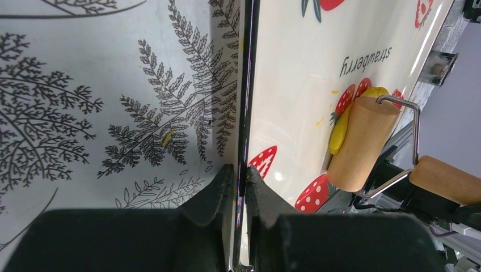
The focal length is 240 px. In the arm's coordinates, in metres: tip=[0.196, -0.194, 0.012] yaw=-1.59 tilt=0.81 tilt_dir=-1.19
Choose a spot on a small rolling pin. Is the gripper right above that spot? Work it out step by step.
Small rolling pin: at (435, 175)
Going straight down, the gripper lands at: (233, 166)
Offset right in the image: about 0.176 m
Offset up in the image: about -0.060 m
Image right, in the arm's axes = (cos(yaw), sin(yaw)) = (cos(-1.59), sin(-1.59)) = (-0.019, -1.000)
Image up, in the arm's axes = (-sin(yaw), cos(yaw)) = (1.000, -0.019)
Move = offset right * image right + offset up * image up = 0.176 * (-0.019, -1.000) + (-0.060) * (1.000, -0.019) = (-0.063, -0.175) m
Goal = tip + move = (0.196, -0.194) + (-0.063, -0.175) = (0.133, -0.369) m
Distance to move = sqrt((-0.063)^2 + (-0.175)^2) = 0.186 m
Lined up (within 0.02 m)? 0.186 >= 0.02, so no
